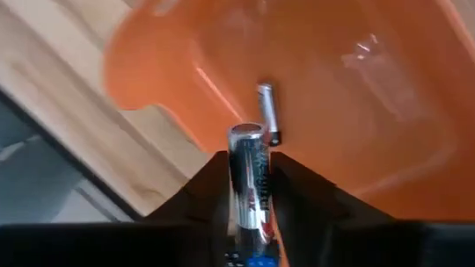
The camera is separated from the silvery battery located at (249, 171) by ten centimetres.
